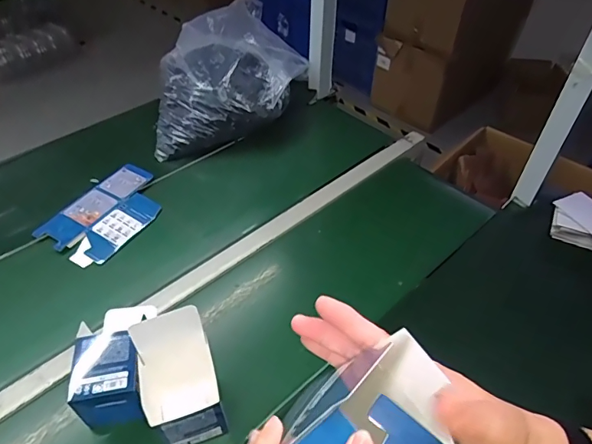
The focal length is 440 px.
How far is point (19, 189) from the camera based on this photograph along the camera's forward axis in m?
0.89

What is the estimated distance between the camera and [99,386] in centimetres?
54.2

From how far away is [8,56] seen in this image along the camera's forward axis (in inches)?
86.46

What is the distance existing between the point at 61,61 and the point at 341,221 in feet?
7.21

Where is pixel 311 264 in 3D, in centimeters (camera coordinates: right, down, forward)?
(3.0, 8.5, 87.4)

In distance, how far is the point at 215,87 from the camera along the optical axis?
920 mm

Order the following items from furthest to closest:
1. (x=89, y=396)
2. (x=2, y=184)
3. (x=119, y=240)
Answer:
1. (x=2, y=184)
2. (x=119, y=240)
3. (x=89, y=396)

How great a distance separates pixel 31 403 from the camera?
0.60 meters

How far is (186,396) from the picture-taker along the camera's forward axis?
0.58 metres

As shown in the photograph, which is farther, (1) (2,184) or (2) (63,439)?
(1) (2,184)

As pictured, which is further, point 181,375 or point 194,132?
point 194,132

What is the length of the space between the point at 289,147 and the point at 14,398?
0.81 metres

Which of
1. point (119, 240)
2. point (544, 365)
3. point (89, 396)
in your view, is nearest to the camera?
point (89, 396)

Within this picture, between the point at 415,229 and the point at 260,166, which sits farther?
the point at 260,166

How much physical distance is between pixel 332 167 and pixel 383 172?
1.209ft

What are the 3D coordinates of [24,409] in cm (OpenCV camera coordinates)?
(-37.0, 25.4, 59.8)

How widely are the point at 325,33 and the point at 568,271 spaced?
29.51 inches

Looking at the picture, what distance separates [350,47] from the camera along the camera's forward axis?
224.2 cm

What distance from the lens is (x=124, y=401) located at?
1.852ft

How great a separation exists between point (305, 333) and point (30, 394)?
0.51 meters

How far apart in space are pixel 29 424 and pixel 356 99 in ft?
6.39

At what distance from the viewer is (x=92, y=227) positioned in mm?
814

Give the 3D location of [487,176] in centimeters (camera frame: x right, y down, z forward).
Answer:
(59.2, -14.0, 137.0)
